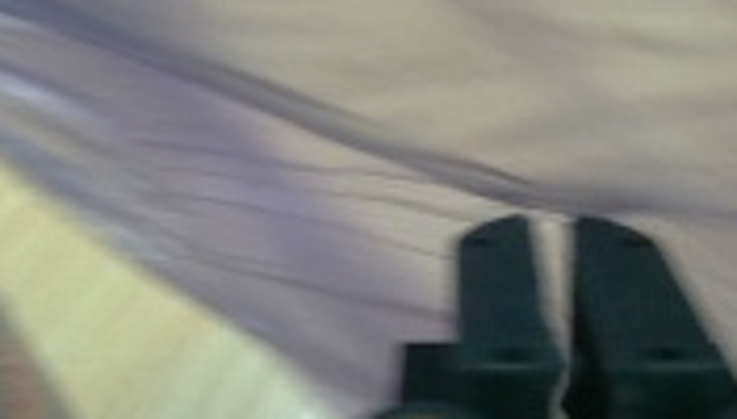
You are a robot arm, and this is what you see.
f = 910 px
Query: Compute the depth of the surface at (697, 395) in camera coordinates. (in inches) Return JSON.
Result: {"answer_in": 3}
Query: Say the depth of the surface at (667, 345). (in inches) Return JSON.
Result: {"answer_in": 3}
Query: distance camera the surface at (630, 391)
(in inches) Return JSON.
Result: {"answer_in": 3}
